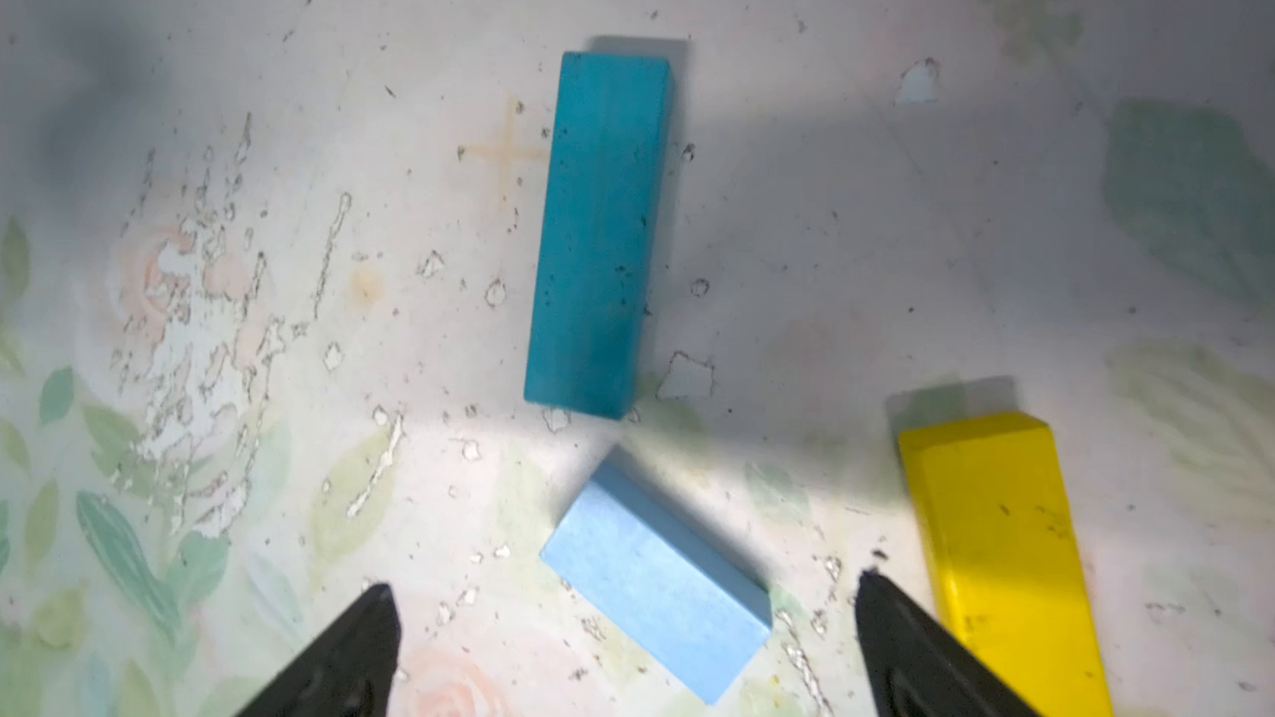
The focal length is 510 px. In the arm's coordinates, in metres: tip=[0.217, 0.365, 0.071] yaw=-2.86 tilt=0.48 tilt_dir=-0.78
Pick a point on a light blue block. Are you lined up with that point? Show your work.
Light blue block: at (654, 585)
Where the gripper would land: (673, 476)
Offset right in the image ≈ -0.003 m
Offset up in the image ≈ -0.024 m
Image right, in the arm's axes = (cos(yaw), sin(yaw)) = (cos(-2.86), sin(-2.86)) = (-0.961, -0.278)
Image up, in the arm's axes = (-sin(yaw), cos(yaw)) = (0.278, -0.961)
Move = offset right × image right + offset up × image up = -0.003 × (-0.961, -0.278) + (-0.024) × (0.278, -0.961) = (-0.004, 0.024) m
Goal = tip + move = (0.217, 0.365) + (-0.004, 0.024) = (0.213, 0.389) m
Distance to move = √((-0.004)² + 0.024²) = 0.024 m
Lined up (within 0.02 m)? 0.024 ≥ 0.02, so no
